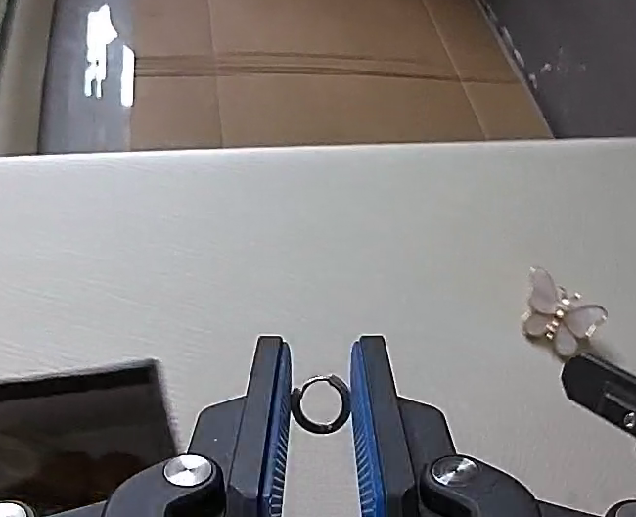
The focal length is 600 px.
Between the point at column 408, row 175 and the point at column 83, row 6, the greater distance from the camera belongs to the point at column 83, row 6.
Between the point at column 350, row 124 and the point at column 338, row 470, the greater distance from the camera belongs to the point at column 350, row 124.
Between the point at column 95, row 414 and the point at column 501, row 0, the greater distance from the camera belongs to the point at column 501, row 0.
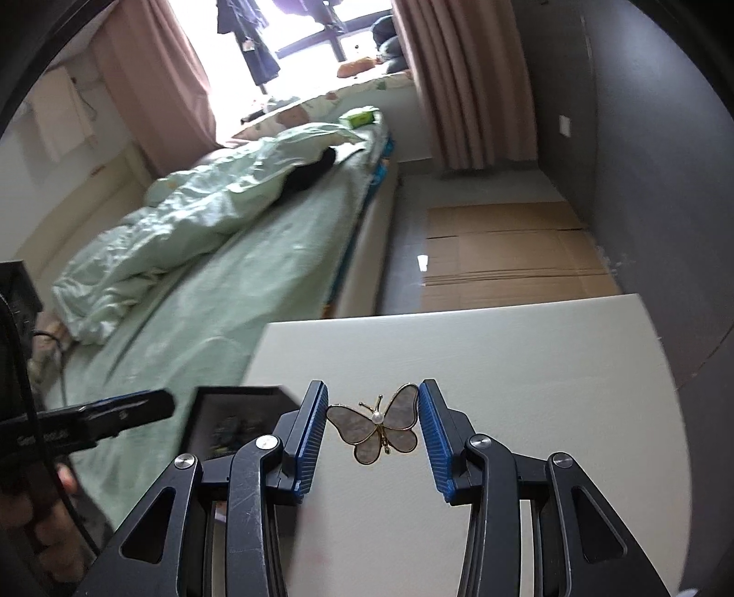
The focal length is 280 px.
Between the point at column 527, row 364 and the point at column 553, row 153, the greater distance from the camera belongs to the point at column 553, row 153.
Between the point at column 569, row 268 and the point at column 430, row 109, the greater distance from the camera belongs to the point at column 430, row 109.
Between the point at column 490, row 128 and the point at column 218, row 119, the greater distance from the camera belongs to the point at column 218, row 119.
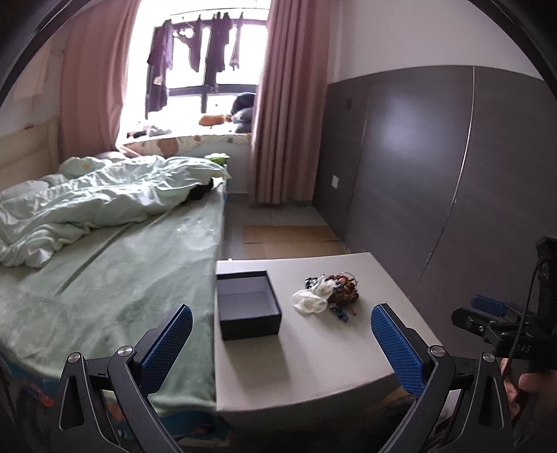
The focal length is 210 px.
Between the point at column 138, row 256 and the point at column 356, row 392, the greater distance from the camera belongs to the point at column 138, row 256.
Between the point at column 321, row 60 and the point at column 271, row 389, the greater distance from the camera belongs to the point at column 321, row 60.
